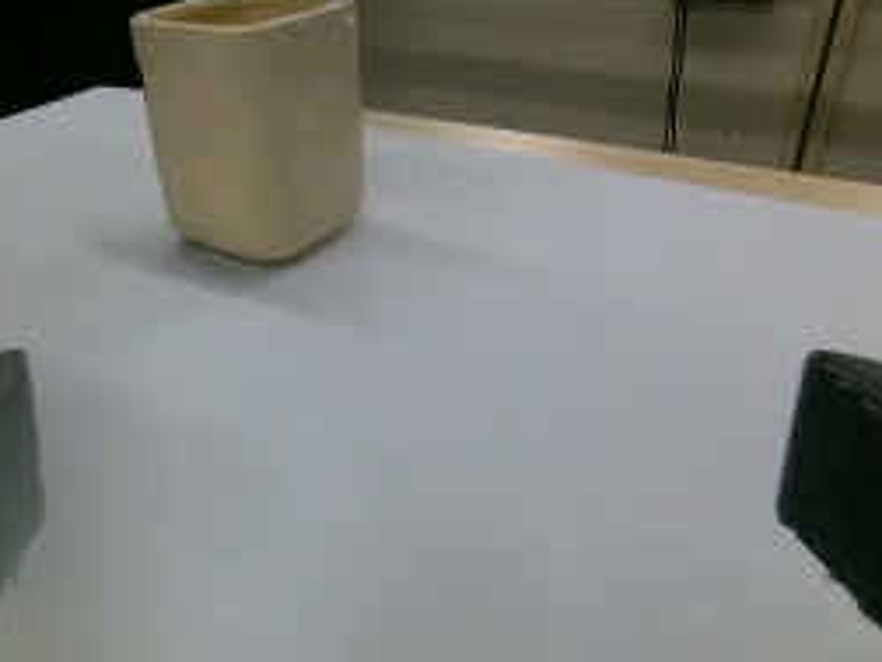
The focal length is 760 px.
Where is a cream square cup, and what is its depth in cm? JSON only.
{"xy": [250, 54], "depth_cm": 30.2}
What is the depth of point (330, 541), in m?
0.213
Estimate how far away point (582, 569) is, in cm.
19.9
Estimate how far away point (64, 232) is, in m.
0.411
